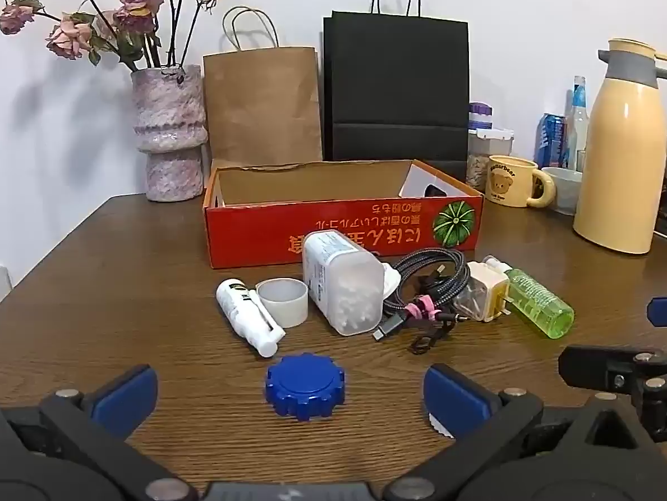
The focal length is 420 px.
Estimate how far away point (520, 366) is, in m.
0.286
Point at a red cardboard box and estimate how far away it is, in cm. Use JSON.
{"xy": [258, 212], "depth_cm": 43.6}
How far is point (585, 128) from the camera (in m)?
0.749
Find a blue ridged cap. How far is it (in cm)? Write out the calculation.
Location: (304, 385)
Endpoints: (265, 387), (344, 387)
Span in the image = 344 - 265 = 79 px
Real span ~ 5.1 cm
Distance from the camera = focal length * real span / span in the image = 420 * 5.1 / 79 = 27.1 cm
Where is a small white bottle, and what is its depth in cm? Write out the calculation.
Location: (239, 304)
Endpoints: (234, 329), (264, 306)
Span in the image = sqrt((264 - 234)**2 + (329 - 306)**2) = 38 px
Real span ~ 3.0 cm
Distance from the camera = focal length * real span / span in the image = 420 * 3.0 / 38 = 33.2 cm
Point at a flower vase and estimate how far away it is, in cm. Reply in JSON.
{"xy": [168, 95], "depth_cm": 63.4}
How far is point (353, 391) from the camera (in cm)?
27.8
